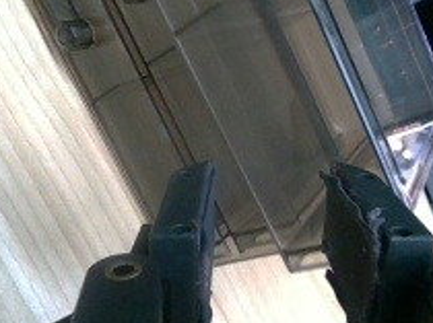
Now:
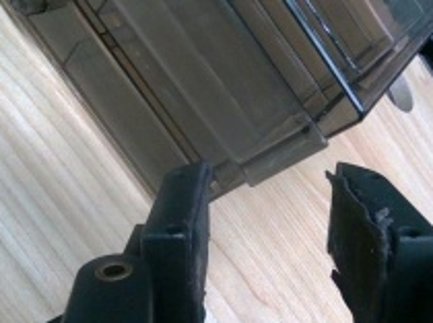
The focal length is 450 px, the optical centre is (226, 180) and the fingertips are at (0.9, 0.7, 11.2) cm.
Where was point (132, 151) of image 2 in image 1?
[149, 196]
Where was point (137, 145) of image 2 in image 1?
[157, 194]
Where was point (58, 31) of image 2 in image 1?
[99, 70]
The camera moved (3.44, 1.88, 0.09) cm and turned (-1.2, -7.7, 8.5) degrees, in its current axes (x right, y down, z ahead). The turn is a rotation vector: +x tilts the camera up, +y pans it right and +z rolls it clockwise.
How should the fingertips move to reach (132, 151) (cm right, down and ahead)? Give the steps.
Match in image 1: (149, 196)
Lens distortion: small
With the camera's turn undone = (149, 196) rotated by (1.2, 7.7, -8.5) degrees = (212, 193)
Parallax in x = 212 - 132 = 80 px
Pixels from centre = 212 - 226 = -14 px
Depth = (focal length * move right - pixels from centre * move ahead) / parallax = (450 * 3.44 - (-14) * 0.09) / 80 = (1548 - (-1.26)) / 80 = 1549.26 / 80 = 19.4 cm
Right of the camera = (x - centre x) * depth / focal length = (132 - 226) * 19.4 / 450 = -4.1 cm
Down from the camera = (y - centre y) * depth / focal length = (151 - 180) * 19.4 / 450 = -1.3 cm
Offset = (right, down, depth) - fingertips = (-4.1, -1.3, 19.4) - (0.9, 0.7, 11.2) = (-5.0, -2.0, 8.2) cm
Between the fingers? no
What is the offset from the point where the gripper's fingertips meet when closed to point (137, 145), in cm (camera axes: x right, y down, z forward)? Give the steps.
Match in image 1: (157, 194)
Lens distortion: small
With the camera's turn undone = (157, 194) rotated by (1.2, 7.7, -8.5) degrees = (220, 190)
Parallax in x = 220 - 137 = 83 px
Pixels from centre = 220 - 226 = -6 px
Depth = (focal length * move right - pixels from centre * move ahead) / parallax = (450 * 3.44 - (-6) * 0.09) / 83 = (1548 - (-0.54)) / 83 = 1548.54 / 83 = 18.7 cm
Right of the camera = (x - centre x) * depth / focal length = (137 - 226) * 18.7 / 450 = -3.7 cm
Down from the camera = (y - centre y) * depth / focal length = (145 - 180) * 18.7 / 450 = -1.5 cm
Offset = (right, down, depth) - fingertips = (-3.7, -1.5, 18.7) - (0.9, 0.7, 11.2) = (-4.6, -2.2, 7.5) cm
Between the fingers? no
